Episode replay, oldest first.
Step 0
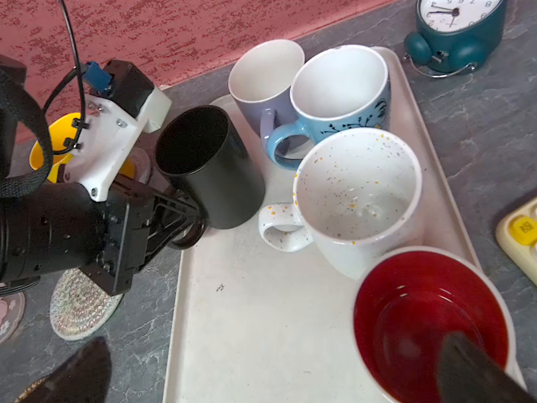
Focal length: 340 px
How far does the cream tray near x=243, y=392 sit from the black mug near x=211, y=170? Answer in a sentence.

That's roughly 0.175 metres.

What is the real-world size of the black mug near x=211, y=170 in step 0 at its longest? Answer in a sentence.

I'd say 0.123 metres.

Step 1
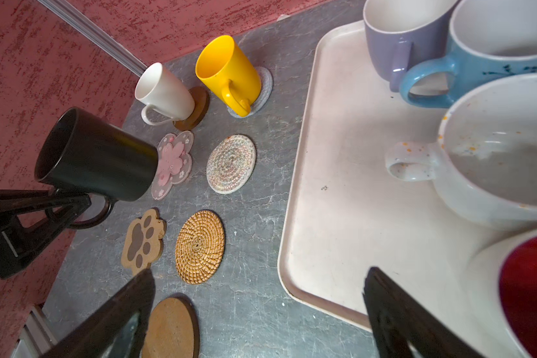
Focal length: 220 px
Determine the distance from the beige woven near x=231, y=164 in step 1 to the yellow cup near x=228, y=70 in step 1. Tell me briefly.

0.145 metres or so.

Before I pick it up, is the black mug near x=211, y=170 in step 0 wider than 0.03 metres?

Yep

